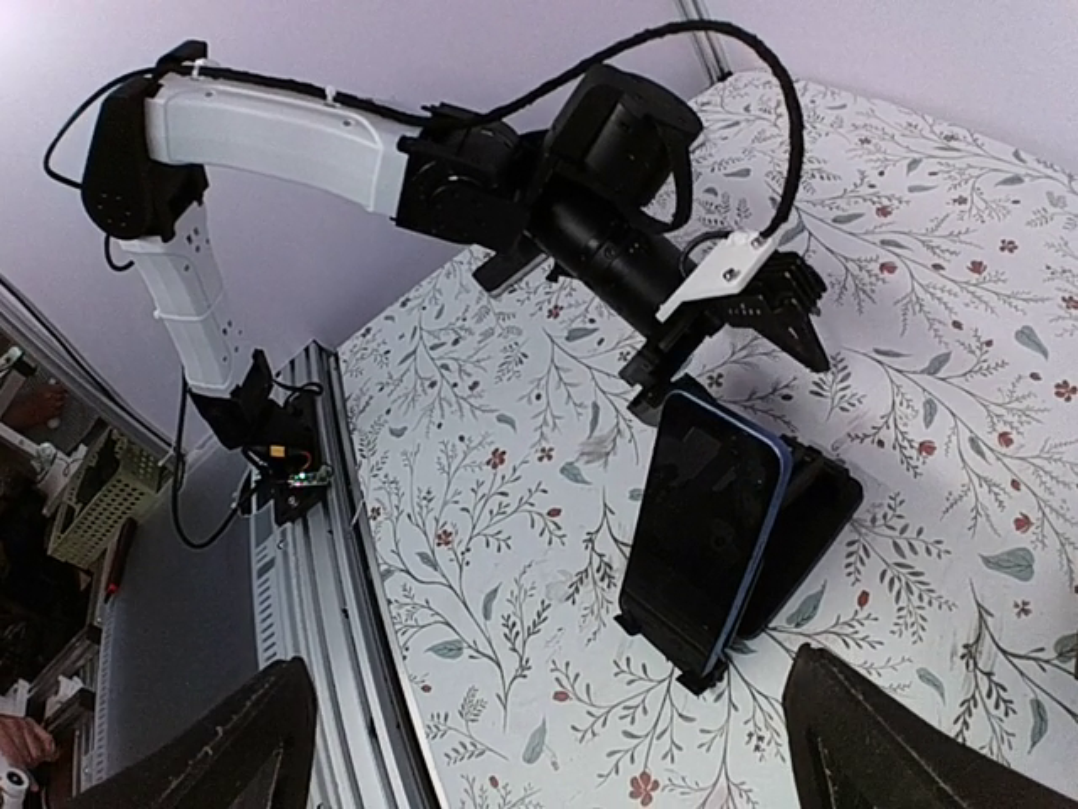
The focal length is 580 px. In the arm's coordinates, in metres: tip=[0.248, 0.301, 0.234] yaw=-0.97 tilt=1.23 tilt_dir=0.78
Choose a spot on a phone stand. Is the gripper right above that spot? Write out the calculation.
Phone stand: pixel (821, 498)
Going straight down, the gripper lands at: (746, 767)
Error right in the picture: about 0.073 m
Error up in the picture: about 0.138 m
Picture right, in the arm's axes = (cos(yaw), sin(yaw)) = (cos(-0.97), sin(-0.97)) = (0.565, -0.825)
Picture up, in the arm's axes = (-sin(yaw), cos(yaw)) = (0.825, 0.565)
Move = error right * picture right + error up * picture up = 0.073 * (0.565, -0.825) + 0.138 * (0.825, 0.565) = (0.155, 0.018) m
Target = tip + move = (0.248, 0.301) + (0.155, 0.018) = (0.403, 0.319) m
Distance to move = sqrt(0.155^2 + 0.018^2) = 0.156 m
Lined up (within 0.02 m)? 0.156 >= 0.02, so no
